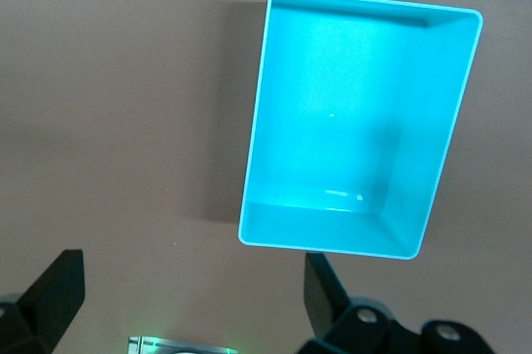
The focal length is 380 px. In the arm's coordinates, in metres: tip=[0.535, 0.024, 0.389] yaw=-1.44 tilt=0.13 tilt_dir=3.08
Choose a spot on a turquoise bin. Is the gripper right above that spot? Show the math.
Turquoise bin: pixel (362, 82)
Spot straight below the gripper: (219, 98)
Error right in the image ~ 0.204 m
Error up in the image ~ 0.023 m
Image right, in the arm's axes = (cos(yaw), sin(yaw)) = (cos(-1.44), sin(-1.44)) = (0.130, -0.991)
Image up, in the arm's axes = (-sin(yaw), cos(yaw)) = (0.991, 0.130)
Move = error right * image right + error up * image up = 0.204 * (0.130, -0.991) + 0.023 * (0.991, 0.130) = (0.049, -0.199) m
Target = tip + move = (0.535, 0.024) + (0.049, -0.199) = (0.584, -0.175) m
Distance to move = sqrt(0.049**2 + (-0.199)**2) = 0.205 m
Lined up (within 0.02 m)? 0.205 >= 0.02, so no
